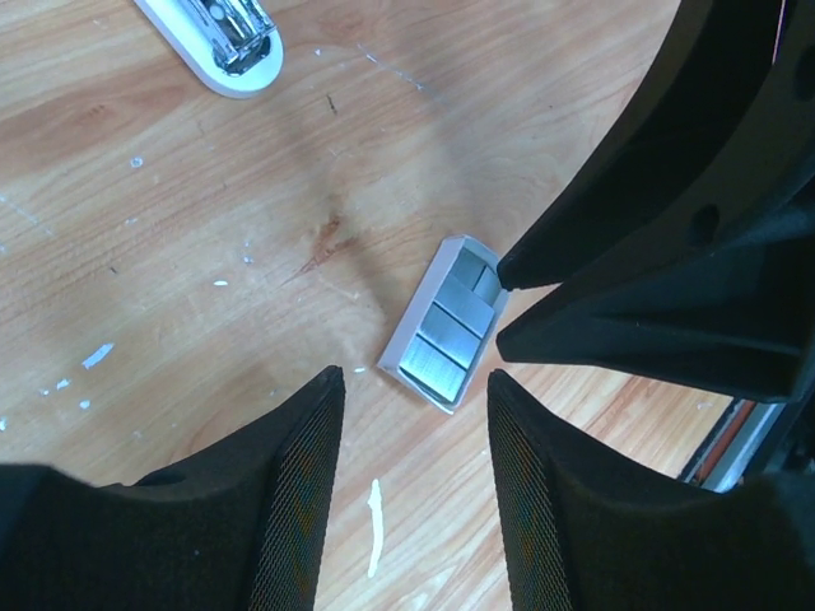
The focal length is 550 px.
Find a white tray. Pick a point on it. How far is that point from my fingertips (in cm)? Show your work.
Where the fingertips would meet: at (413, 379), depth: about 14.9 cm
White tray: at (411, 309), depth: about 19.5 cm
Ahead = object depth - fingertip depth = 19.5 - 14.9 = 4.6 cm
Right of the fingertips: about -0.1 cm
Down from the fingertips: about -1.9 cm
Straight-line distance = sqrt(ahead^2 + right^2 + down^2) = sqrt(4.6^2 + (-0.1)^2 + (-1.9)^2) = 5.0 cm
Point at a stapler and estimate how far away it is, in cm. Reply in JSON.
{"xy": [229, 45], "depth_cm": 15.6}
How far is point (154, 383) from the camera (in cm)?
15.5
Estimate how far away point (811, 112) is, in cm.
8.3
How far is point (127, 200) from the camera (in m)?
0.151
